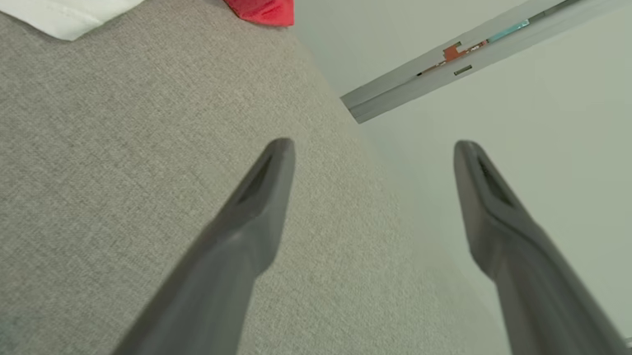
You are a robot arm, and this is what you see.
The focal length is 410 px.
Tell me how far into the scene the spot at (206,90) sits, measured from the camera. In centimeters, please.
Approx. 27.4 centimeters

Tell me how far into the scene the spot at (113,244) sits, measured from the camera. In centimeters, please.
Approx. 19.6 centimeters

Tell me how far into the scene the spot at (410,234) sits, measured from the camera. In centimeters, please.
Approx. 50.1 centimeters

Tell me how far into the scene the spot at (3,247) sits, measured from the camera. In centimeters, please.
Approx. 16.4 centimeters

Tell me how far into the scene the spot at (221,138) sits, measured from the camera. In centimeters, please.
Approx. 27.1 centimeters

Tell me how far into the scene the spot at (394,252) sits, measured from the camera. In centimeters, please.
Approx. 42.8 centimeters

